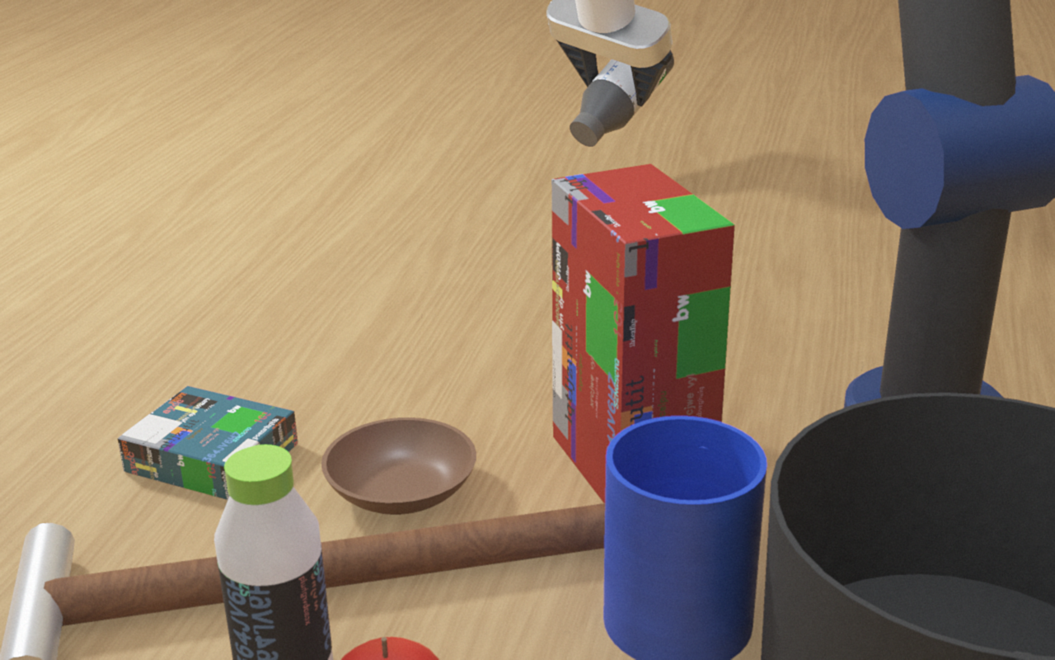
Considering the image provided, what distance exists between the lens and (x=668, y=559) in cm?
61.9

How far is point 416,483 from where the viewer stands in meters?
0.79

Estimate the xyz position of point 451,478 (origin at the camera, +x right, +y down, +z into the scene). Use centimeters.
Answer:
(-4.6, 9.1, 79.0)

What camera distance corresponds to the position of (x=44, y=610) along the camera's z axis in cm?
66.0

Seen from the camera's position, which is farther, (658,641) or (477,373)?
(477,373)

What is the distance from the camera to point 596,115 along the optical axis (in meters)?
1.18

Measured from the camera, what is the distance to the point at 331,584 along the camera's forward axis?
0.70m

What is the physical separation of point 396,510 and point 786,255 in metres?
0.48

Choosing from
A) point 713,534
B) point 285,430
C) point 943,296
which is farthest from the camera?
point 285,430

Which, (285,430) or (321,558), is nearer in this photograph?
(321,558)

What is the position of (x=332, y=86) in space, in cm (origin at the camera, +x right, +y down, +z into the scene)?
(-23.1, -28.8, 153.7)

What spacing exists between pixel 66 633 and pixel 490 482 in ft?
0.84

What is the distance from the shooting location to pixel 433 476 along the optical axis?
798 millimetres

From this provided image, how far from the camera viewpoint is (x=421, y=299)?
3.369 feet

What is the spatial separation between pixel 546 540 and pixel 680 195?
20.8 centimetres

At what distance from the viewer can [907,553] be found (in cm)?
70.1

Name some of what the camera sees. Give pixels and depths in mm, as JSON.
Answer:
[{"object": "bowl", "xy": [399, 464], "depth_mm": 810}]

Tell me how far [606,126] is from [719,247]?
505 millimetres
